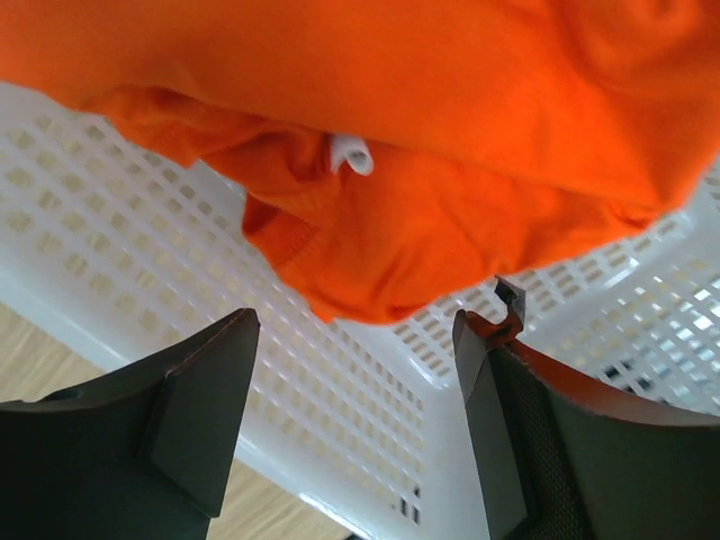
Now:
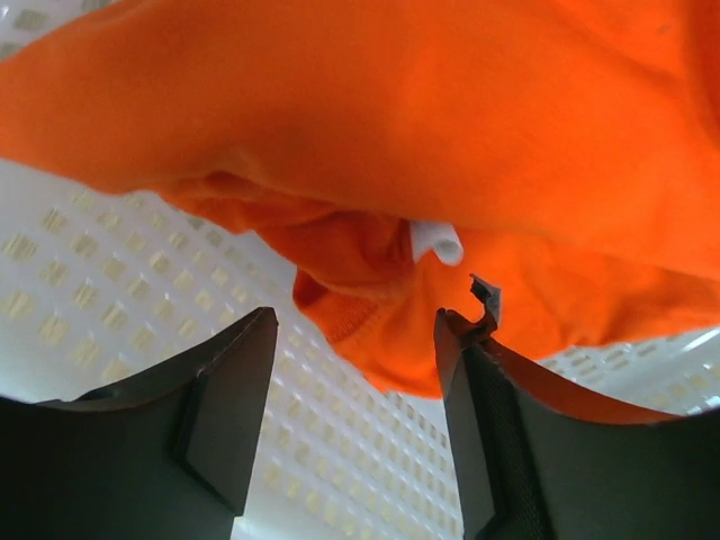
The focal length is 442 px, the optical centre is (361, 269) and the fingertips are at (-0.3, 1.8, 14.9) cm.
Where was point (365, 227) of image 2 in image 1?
[293, 147]
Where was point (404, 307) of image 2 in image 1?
[337, 231]
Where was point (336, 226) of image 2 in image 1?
[268, 147]
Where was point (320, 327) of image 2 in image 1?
[264, 254]
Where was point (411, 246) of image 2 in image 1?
[330, 161]
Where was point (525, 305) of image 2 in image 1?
[448, 235]
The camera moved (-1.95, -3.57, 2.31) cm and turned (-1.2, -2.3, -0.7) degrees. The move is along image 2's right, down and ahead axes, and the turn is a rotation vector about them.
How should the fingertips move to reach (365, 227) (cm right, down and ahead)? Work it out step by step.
Same point in image 1: (293, 147)
Lens distortion: small
Corrected for the turn = (293, 147) rotated by (1.2, 2.3, 0.7) degrees = (312, 137)
Shift in y = 137 - 227 = -90 px
Pixels from centre = 137 - 269 = -132 px
Depth = (focal length × move down - pixels from centre × move ahead) / shift = (442 × (-3.57) - (-132) × 2.31) / (-90) = (-1577.94 - (-304.92)) / (-90) = -1273.02 / (-90) = 14.1 cm
Right of the camera = (x - centre x) × depth / focal length = (365 - 361) × 14.1 / 442 = 0.1 cm
Down from the camera = (y - centre y) × depth / focal length = (227 - 269) × 14.1 / 442 = -1.3 cm
Offset = (right, down, depth) - fingertips = (0.1, -1.3, 14.1) - (-0.3, 1.8, 14.9) = (0.4, -3.1, -0.8) cm
If I closed now, would that point be between the fingertips? no
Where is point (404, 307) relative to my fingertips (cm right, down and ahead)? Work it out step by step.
Same point in image 1: (337, 231)
Lens distortion: small
Corrected for the turn = (337, 231) rotated by (1.2, 2.3, 0.7) degrees = (355, 222)
Shift in y = 222 - 307 = -85 px
Pixels from centre = 222 - 269 = -47 px
Depth = (focal length × move down - pixels from centre × move ahead) / shift = (442 × (-3.57) - (-47) × 2.31) / (-85) = (-1577.94 - (-108.57)) / (-85) = -1469.37 / (-85) = 17.3 cm
Right of the camera = (x - centre x) × depth / focal length = (404 - 361) × 17.3 / 442 = 1.7 cm
Down from the camera = (y - centre y) × depth / focal length = (307 - 269) × 17.3 / 442 = 1.5 cm
Offset = (right, down, depth) - fingertips = (1.7, 1.5, 17.3) - (-0.3, 1.8, 14.9) = (2.0, -0.3, 2.4) cm
If I closed now, would that point be between the fingertips? no
